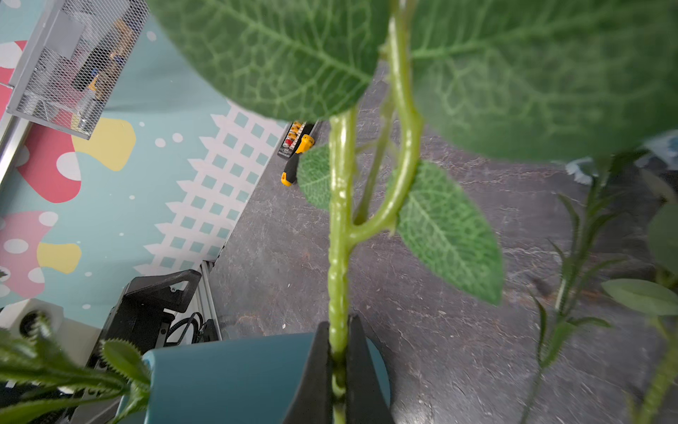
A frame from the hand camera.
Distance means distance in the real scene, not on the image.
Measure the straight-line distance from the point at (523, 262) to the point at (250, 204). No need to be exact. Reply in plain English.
A string stretched from the point at (523, 262) to the point at (250, 204) would measure 57 centimeters.
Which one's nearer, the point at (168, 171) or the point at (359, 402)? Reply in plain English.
Of the point at (359, 402) and the point at (168, 171), the one nearer the lens is the point at (359, 402).
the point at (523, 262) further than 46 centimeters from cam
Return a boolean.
False
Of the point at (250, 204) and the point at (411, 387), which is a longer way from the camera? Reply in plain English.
Between the point at (250, 204) and the point at (411, 387), the more distant from the lens is the point at (250, 204).
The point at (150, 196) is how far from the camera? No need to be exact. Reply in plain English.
The distance between the lens and the point at (150, 196) is 59 centimeters.
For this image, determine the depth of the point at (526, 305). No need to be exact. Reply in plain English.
Judging by eye, the point at (526, 305) is 20 centimeters from the camera.
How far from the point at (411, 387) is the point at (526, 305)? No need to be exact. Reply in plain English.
The 3D distance between the point at (526, 305) and the point at (411, 387) comes to 13 centimeters.
